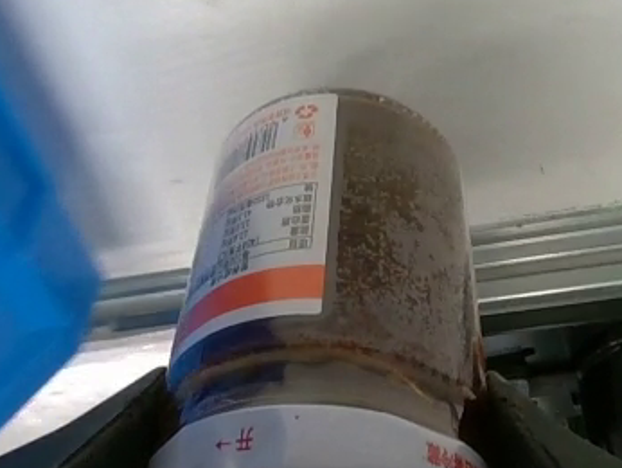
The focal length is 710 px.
**Question:** how far away is pixel x=554, y=54 from the camera in this shot
Measure in mm.
**Answer:** 208

**Question:** Pixel x=292, y=236 or pixel x=603, y=141: which one is farther away from the camera?
**Answer:** pixel x=603, y=141

**Question:** What's the straight distance from pixel x=383, y=114 over to pixel x=292, y=236? Measure in mm.
**Answer:** 41

**Question:** what's the real distance pixel x=603, y=141 to pixel x=459, y=279
Measure in mm.
**Answer:** 118

**Question:** Is pixel x=459, y=279 nearer the camera than pixel x=155, y=47 is? Return a boolean.
**Answer:** True

**Question:** I want to know how far pixel x=383, y=114 is from the camera. Measure in mm.
**Answer:** 154

**Question:** Estimate depth: pixel x=4, y=260. Measure in mm.
**Answer:** 201

